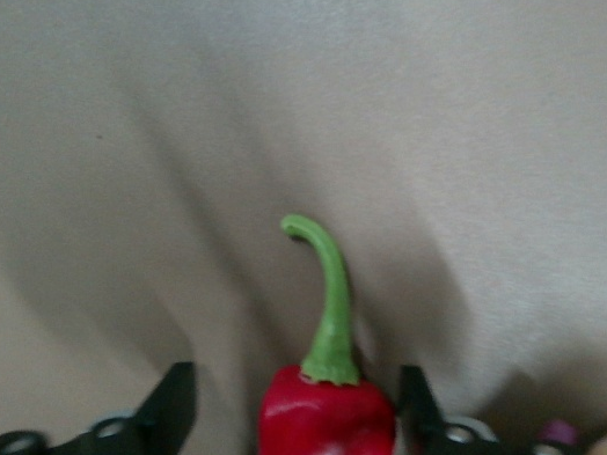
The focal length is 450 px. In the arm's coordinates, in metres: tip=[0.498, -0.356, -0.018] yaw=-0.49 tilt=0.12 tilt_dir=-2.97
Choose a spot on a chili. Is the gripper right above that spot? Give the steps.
Chili: at (323, 440)
Spot straight below the gripper: (296, 400)
Error right in the image ≈ 0.014 m
Error up in the image ≈ 0.011 m (as if seen from straight overhead; perspective puts the point's pixel below the landing spot)
Image right, in the arm's axes = (cos(yaw), sin(yaw)) = (cos(-0.49), sin(-0.49)) = (0.882, -0.471)
Image up, in the arm's axes = (-sin(yaw), cos(yaw)) = (0.471, 0.882)
Move = error right × image right + error up × image up = 0.014 × (0.882, -0.471) + 0.011 × (0.471, 0.882) = (0.018, 0.003) m
Goal = tip + move = (0.498, -0.356) + (0.018, 0.003) = (0.516, -0.353) m
Length of the move = √(0.018² + 0.003²) = 0.018 m
Lined up (within 0.02 m)? 0.018 < 0.02, so yes
